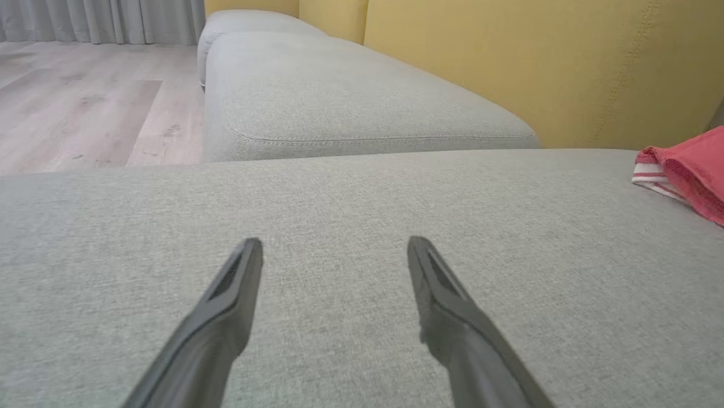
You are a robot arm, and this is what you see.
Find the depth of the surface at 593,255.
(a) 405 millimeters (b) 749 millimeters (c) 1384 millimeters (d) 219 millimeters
d
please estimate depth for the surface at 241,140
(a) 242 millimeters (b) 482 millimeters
b
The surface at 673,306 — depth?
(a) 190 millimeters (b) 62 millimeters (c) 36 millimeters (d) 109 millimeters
a
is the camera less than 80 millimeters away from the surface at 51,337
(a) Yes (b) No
b
